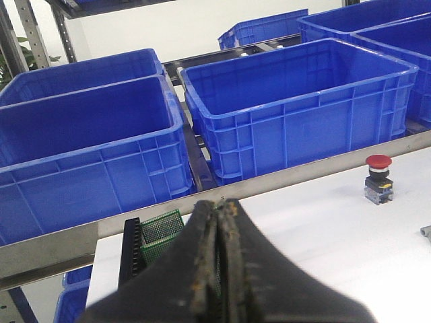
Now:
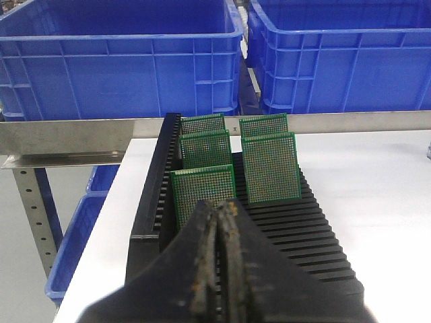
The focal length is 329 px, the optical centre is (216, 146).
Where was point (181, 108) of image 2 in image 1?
[140, 199]
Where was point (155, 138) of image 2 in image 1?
[121, 233]
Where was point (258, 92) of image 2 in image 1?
[210, 161]
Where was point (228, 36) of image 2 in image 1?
[169, 131]
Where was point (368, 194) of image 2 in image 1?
[321, 250]
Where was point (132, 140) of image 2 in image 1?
[99, 240]
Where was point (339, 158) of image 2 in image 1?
[292, 215]
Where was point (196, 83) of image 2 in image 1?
[149, 175]
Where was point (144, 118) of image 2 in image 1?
[106, 217]
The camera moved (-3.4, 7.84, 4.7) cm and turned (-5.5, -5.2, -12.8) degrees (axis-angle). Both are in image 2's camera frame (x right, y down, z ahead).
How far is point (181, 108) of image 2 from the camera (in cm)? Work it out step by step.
Same point in image 1: (140, 199)
Lens distortion: small
Corrected for the turn = (140, 199) rotated by (5.5, 5.2, 12.8) degrees = (165, 152)
Shift in y = 152 - 108 = 44 px
Pixels from centre = 152 - 146 = 6 px
Depth = (focal length × move down - pixels from centre × move ahead) / shift = (329 × 7.84 - 6 × 4.7) / 44 = (2579.36 - 28.2) / 44 = 2551.16 / 44 = 58.0 cm
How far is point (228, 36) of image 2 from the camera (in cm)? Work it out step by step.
Same point in image 1: (169, 131)
Lens distortion: small
Corrected for the turn = (169, 131) rotated by (5.5, 5.2, 12.8) degrees = (207, 93)
Shift in y = 93 - 36 = 57 px
Pixels from centre = 93 - 146 = -53 px
Depth = (focal length × move down - pixels from centre × move ahead) / shift = (329 × 7.84 - (-53) × 4.7) / 57 = (2579.36 - (-249.1)) / 57 = 2828.46 / 57 = 49.6 cm
